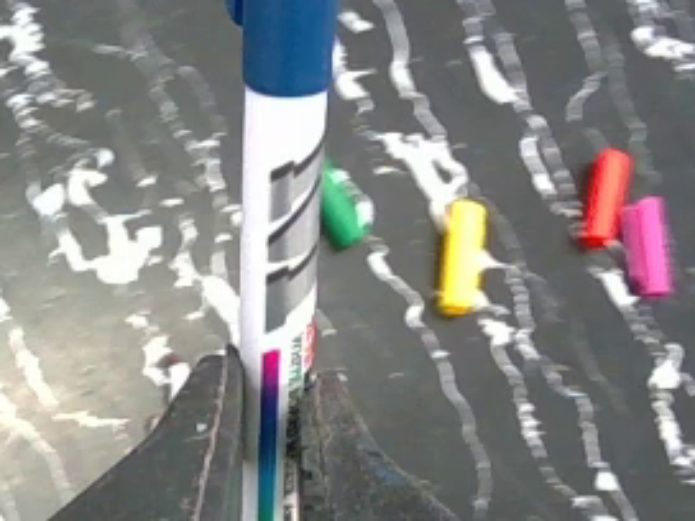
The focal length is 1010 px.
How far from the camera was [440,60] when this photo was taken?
16.10 inches

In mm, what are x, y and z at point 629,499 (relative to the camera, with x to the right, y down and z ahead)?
(106, 90, 384)

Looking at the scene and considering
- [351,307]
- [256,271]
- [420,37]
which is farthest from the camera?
[420,37]

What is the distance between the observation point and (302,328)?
5.21 inches

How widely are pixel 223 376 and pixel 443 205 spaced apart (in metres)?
0.259

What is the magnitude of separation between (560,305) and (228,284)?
5.45 inches

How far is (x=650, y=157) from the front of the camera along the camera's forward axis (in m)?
0.448

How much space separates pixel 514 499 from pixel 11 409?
17.8cm

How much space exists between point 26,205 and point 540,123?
0.711ft

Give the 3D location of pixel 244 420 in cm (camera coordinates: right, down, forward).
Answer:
(-1.3, 2.0, 12.6)

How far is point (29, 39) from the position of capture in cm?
32.8

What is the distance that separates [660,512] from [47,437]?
233mm

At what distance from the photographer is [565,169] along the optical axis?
422mm

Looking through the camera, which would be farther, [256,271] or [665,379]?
[665,379]

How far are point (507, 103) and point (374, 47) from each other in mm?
63

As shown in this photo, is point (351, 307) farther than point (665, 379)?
No

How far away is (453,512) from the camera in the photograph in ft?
1.139

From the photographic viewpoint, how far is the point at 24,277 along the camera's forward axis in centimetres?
30.2

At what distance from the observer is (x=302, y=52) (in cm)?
11.0

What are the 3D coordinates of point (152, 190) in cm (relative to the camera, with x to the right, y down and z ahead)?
(-6.5, -2.3, 33.2)

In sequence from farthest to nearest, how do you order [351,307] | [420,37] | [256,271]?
[420,37] > [351,307] > [256,271]

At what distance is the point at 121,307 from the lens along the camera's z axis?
1.030 ft
